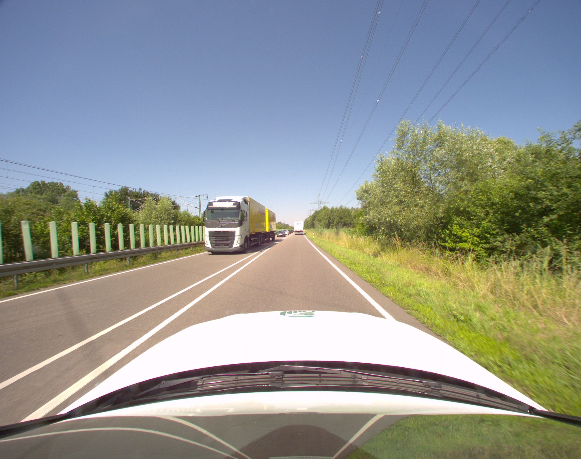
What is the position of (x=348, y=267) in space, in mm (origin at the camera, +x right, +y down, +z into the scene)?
(2083, 1482, 8361)

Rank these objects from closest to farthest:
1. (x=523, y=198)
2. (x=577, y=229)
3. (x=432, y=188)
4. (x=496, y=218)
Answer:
(x=577, y=229) → (x=523, y=198) → (x=496, y=218) → (x=432, y=188)

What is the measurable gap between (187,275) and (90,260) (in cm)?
400

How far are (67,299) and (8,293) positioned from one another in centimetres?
217

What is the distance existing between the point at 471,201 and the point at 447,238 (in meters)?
1.60

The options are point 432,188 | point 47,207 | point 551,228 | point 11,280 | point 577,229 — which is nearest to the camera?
point 577,229

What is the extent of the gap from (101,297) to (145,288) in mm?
959

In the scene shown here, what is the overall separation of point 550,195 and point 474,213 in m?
2.29

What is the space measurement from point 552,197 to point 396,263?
438 cm

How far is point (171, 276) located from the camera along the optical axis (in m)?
7.55

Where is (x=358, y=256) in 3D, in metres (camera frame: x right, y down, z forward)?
(3.25, 1.41, 11.10)

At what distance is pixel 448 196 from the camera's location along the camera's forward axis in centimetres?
860

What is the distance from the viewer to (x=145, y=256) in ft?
38.6

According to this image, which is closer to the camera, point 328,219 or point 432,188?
point 432,188

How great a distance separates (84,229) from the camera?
467 inches

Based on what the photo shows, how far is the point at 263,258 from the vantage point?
11689mm

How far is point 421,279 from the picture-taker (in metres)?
6.04

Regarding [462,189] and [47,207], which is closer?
[462,189]

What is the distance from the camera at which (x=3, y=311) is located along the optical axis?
14.2ft

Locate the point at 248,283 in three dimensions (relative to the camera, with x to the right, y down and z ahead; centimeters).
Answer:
(-133, 158, 632)

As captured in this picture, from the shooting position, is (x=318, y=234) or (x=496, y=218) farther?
(x=318, y=234)

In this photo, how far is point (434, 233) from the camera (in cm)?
970

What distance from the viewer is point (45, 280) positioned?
7009 millimetres
